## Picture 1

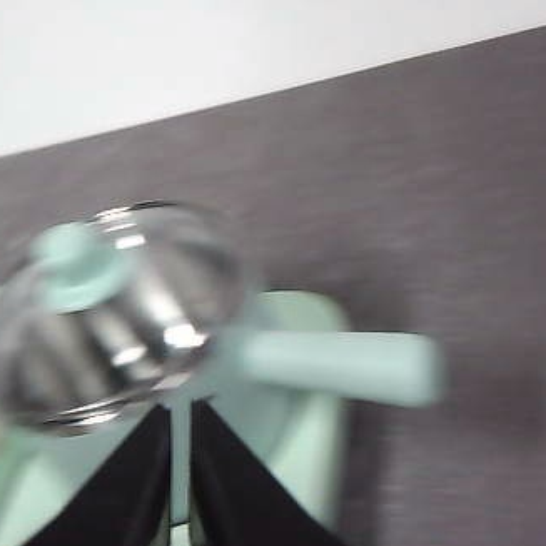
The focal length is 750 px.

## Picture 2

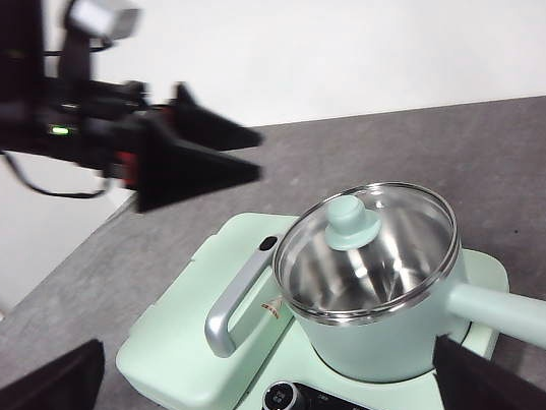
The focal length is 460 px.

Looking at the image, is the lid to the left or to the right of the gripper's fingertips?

right

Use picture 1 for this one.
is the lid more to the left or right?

left

